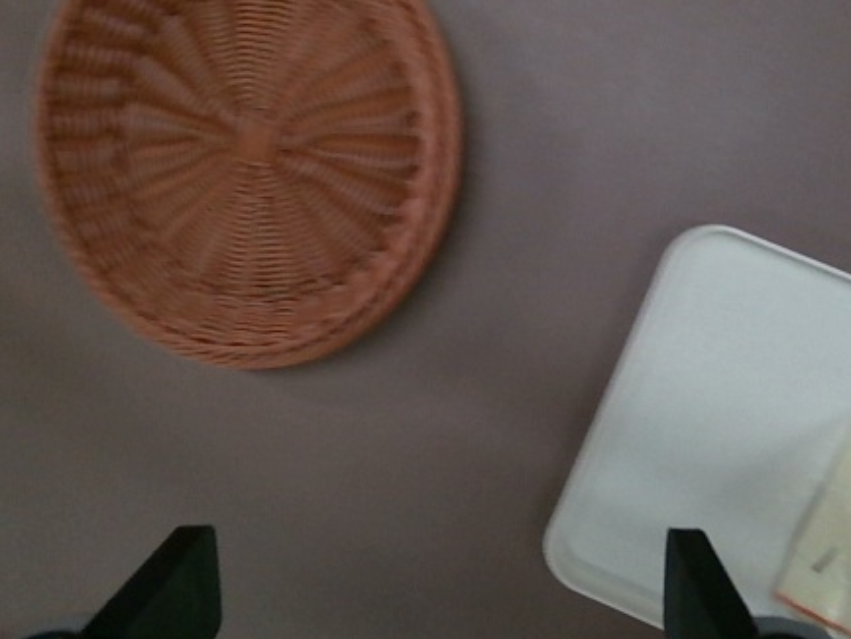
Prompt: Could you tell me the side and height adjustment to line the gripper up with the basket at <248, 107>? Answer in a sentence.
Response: Aiming the tool tip at the basket at <248, 107> without moving forward requires 160 millimeters left and 118 millimeters up.

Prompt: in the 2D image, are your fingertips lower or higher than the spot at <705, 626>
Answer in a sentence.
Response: The fingertips are higher in the 2D image.

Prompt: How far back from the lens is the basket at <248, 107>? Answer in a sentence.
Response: The camera's distance to the basket at <248, 107> comes out to 519 millimeters.

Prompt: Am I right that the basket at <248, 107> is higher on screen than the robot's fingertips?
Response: Yes.

